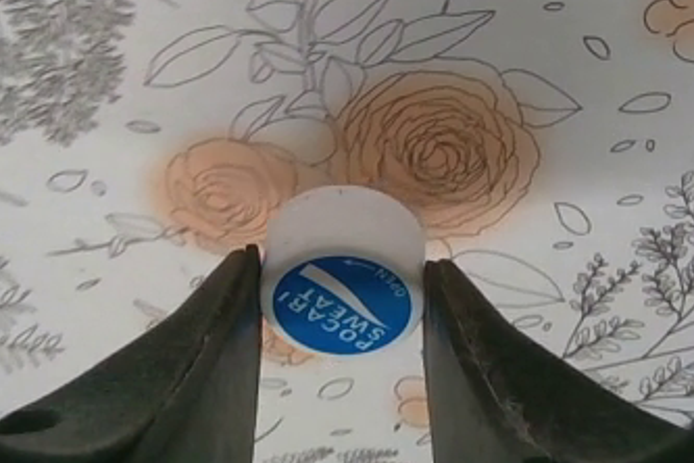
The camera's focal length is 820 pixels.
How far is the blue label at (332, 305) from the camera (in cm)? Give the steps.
Physical size ≈ 2.3 cm
Opposite edges: (274, 305), (409, 305)
Size in the image = 409 - 274 = 135 px
Distance from the camera = focal length × physical size / size in the image = 820 × 2.3 / 135 = 14.0 cm
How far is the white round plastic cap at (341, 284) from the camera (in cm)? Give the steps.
Physical size ≈ 3.0 cm
Opposite edges: (339, 355), (346, 186)
Size in the image = √((346 - 339)² + (355 - 186)²) = 169 px
Distance from the camera = focal length × physical size / size in the image = 820 × 3.0 / 169 = 14.6 cm
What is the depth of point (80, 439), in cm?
6.6
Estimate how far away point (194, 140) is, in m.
0.159
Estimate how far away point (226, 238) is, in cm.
17.2
